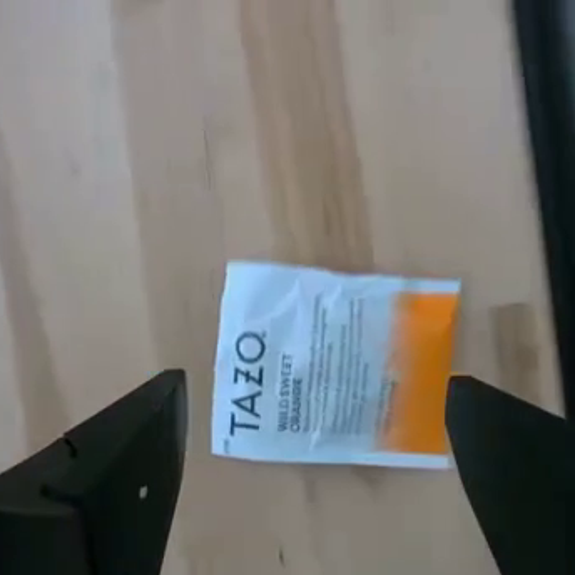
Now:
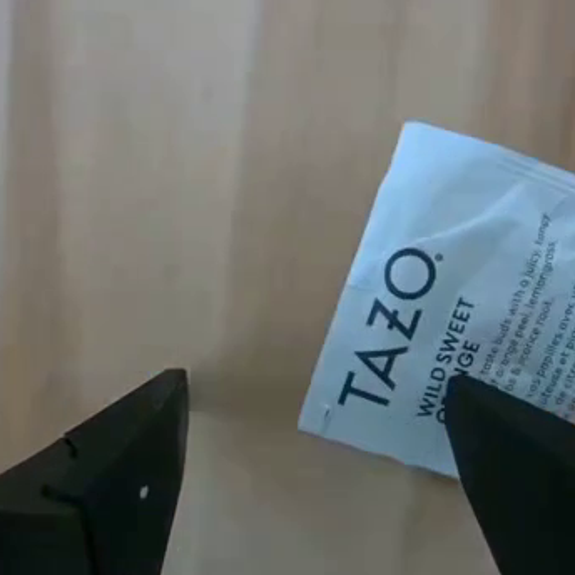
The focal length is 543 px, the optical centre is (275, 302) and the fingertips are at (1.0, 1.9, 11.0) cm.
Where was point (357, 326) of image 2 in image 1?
[228, 385]
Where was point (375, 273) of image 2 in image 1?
[231, 352]
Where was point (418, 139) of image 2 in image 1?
[237, 270]
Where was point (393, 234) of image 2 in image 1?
[235, 327]
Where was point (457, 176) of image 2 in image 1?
[263, 285]
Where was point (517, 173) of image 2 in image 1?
[294, 276]
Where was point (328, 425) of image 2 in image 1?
[228, 448]
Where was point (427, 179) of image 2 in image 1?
[247, 291]
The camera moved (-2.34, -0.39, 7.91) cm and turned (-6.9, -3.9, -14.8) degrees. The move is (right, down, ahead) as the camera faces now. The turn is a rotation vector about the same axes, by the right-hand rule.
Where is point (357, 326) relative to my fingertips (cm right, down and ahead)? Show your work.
In image 1: (228, 385)
Lens distortion: small
Without the rotation = (228, 385) rotated by (6.9, 3.9, 14.8) degrees = (254, 310)
Shift in x = 254 - 357 = -103 px
Pixels from centre = 254 - 275 = -21 px
Depth = (focal length * move right - pixels from centre * move ahead) / shift = (543 * (-2.34) - (-21) * 7.91) / (-103) = (-1270.62 - (-166.11)) / (-103) = -1104.51 / (-103) = 10.7 cm
Right of the camera = (x - centre x) * depth / focal length = (357 - 275) * 10.7 / 543 = 1.6 cm
Down from the camera = (y - centre y) * depth / focal length = (326 - 302) * 10.7 / 543 = 0.5 cm
Offset = (right, down, depth) - fingertips = (1.6, 0.5, 10.7) - (1.0, 1.9, 11.0) = (0.6, -1.4, -0.3) cm
Is that point where the fingertips would close? maybe
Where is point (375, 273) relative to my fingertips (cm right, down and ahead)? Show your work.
In image 1: (231, 352)
Lens distortion: small
Without the rotation = (231, 352) rotated by (6.9, 3.9, 14.8) degrees = (265, 279)
Shift in x = 265 - 375 = -110 px
Pixels from centre = 265 - 275 = -10 px
Depth = (focal length * move right - pixels from centre * move ahead) / shift = (543 * (-2.34) - (-10) * 7.91) / (-110) = (-1270.62 - (-79.1)) / (-110) = -1191.52 / (-110) = 10.8 cm
Right of the camera = (x - centre x) * depth / focal length = (375 - 275) * 10.8 / 543 = 2.0 cm
Down from the camera = (y - centre y) * depth / focal length = (273 - 302) * 10.8 / 543 = -0.6 cm
Offset = (right, down, depth) - fingertips = (2.0, -0.6, 10.8) - (1.0, 1.9, 11.0) = (1.0, -2.5, -0.2) cm
Is that point where the fingertips would close? no
